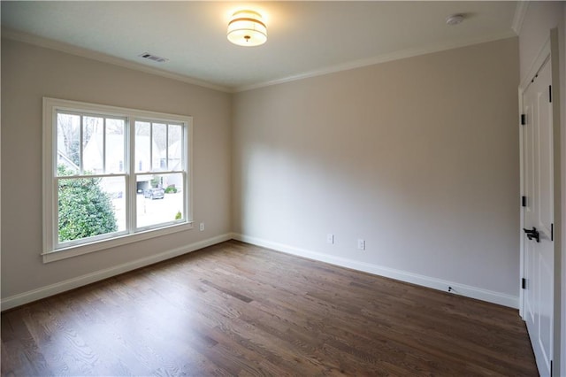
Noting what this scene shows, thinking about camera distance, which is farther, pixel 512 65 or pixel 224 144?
pixel 224 144

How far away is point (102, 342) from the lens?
233 centimetres

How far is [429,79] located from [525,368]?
110 inches

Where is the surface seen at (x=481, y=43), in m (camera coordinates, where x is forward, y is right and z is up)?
(2.91, 2.04, 1.49)

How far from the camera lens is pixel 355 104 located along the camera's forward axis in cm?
378

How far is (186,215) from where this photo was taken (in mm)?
4633

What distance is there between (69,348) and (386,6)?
3.79 metres

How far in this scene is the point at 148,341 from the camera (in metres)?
2.34

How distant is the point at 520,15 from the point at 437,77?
0.85 m

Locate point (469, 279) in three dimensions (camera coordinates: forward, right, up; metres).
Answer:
(3.09, 2.04, -0.99)

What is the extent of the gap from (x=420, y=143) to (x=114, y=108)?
3792 mm

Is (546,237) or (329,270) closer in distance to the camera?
(546,237)

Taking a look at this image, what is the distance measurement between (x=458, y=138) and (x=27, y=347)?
442cm

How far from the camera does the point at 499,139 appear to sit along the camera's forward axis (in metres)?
2.85

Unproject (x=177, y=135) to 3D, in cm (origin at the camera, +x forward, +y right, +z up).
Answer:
(450, -168, 84)

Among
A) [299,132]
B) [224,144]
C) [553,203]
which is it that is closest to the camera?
[553,203]

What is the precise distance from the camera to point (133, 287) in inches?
132

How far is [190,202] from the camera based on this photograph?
4613 millimetres

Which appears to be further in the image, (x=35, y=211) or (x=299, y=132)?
(x=299, y=132)

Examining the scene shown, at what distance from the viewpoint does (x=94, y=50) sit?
3.29 meters

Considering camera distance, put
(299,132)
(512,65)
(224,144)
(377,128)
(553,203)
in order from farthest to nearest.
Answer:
(224,144)
(299,132)
(377,128)
(512,65)
(553,203)

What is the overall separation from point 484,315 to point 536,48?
234cm

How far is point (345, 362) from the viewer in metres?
2.10
